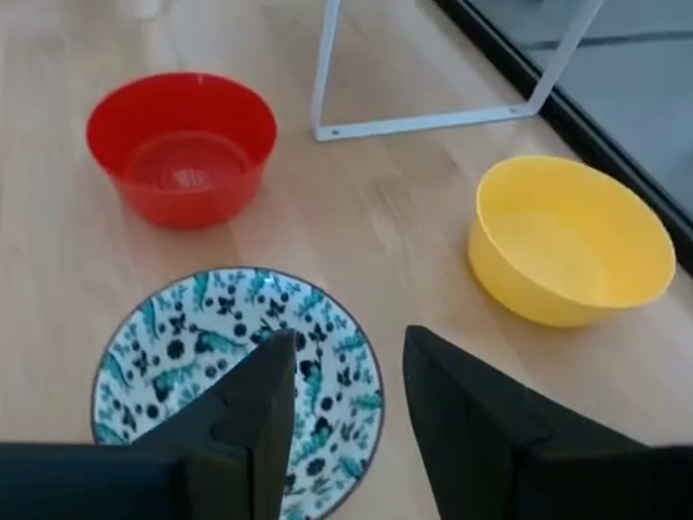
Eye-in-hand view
[request] Point to a blue-patterned bowl, then give the depth in m. If it isn't there, say null.
[reply] (x=186, y=350), 0.233 m
[request] Determine the distance from the point at (x=538, y=272) to the point at (x=380, y=77).
[reply] Estimated: 0.233 m.
